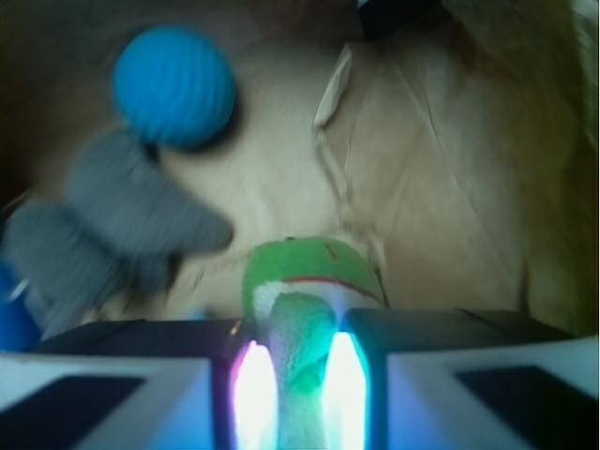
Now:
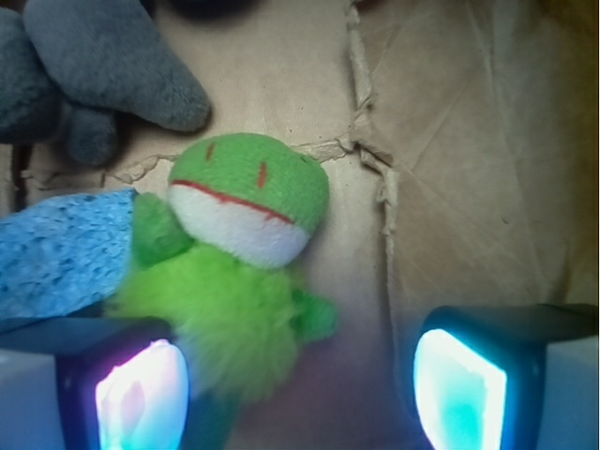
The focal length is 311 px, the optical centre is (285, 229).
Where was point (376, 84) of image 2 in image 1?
[349, 176]
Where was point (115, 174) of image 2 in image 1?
[174, 293]
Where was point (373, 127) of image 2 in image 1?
[355, 210]
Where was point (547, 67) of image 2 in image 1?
[478, 116]
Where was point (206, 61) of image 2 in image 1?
[216, 187]
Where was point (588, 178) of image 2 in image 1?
[528, 196]
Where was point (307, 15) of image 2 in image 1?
[282, 128]
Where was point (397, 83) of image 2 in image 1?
[363, 167]
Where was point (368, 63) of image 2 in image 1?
[339, 160]
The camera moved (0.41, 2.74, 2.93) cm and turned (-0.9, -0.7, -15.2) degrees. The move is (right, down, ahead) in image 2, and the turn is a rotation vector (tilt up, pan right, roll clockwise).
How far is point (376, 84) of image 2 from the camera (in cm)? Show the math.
In image 1: (349, 176)
Lens distortion: small
Without the rotation = (349, 176) rotated by (0.9, 0.7, 15.2) degrees = (365, 190)
Parallax in y = 190 − 84 = 106 px
Pixels from centre = 190 − 229 = -39 px
Depth = (focal length × move down − pixels from centre × move ahead) / parallax = (311 × 2.74 − (-39) × 2.93) / 106 = (852.14 − (-114.27)) / 106 = 966.41 / 106 = 9.1 cm
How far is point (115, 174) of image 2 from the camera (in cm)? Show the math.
In image 1: (174, 293)
Lens distortion: small
Without the rotation = (174, 293) rotated by (0.9, 0.7, 15.2) degrees = (166, 257)
Parallax in y = 257 − 174 = 83 px
Pixels from centre = 257 − 229 = 28 px
Depth = (focal length × move down − pixels from centre × move ahead) / parallax = (311 × 2.74 − 28 × 2.93) / 83 = (852.14 − 82.04) / 83 = 770.1 / 83 = 9.3 cm
